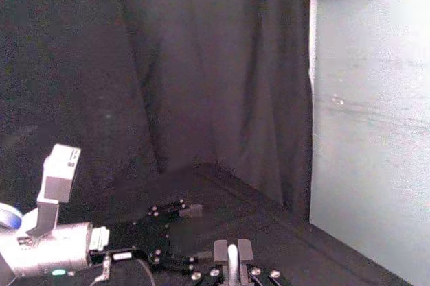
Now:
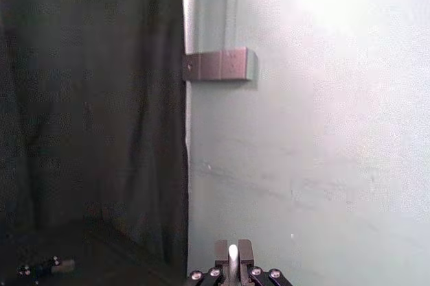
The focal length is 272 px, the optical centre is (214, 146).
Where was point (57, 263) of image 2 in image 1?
[184, 206]
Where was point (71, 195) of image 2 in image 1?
[187, 140]
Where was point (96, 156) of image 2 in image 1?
[208, 98]
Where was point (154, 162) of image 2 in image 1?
[271, 101]
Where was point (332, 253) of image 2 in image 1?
out of view
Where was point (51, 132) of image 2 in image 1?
[163, 72]
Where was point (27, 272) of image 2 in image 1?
[156, 214]
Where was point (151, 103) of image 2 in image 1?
[265, 28]
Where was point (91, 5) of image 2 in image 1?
out of view
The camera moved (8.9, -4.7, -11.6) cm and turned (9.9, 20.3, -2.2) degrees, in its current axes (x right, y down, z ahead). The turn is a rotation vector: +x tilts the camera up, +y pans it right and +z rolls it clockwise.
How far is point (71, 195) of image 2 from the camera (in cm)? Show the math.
Match in image 1: (187, 140)
Lens distortion: small
Without the rotation = (187, 140) rotated by (-9.9, -20.3, 2.2) degrees = (80, 187)
Shift in x = 80 - 71 = 9 px, too small to triangulate
Depth by eye ~ 87.3 cm
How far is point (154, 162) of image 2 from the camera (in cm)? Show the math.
Match in image 1: (271, 101)
Lens distortion: small
Without the rotation = (271, 101) rotated by (-9.9, -20.3, 2.2) degrees = (174, 149)
Shift in x = 174 - 154 = 20 px
Pixels from centre = 174 - 214 = -40 px
Depth = (focal length * move right - pixels from centre * move ahead) / shift = (272 * 8.9 - (-40) * (-11.6)) / 20 = (2420.8 - 464) / 20 = 1956.8 / 20 = 97.8 cm
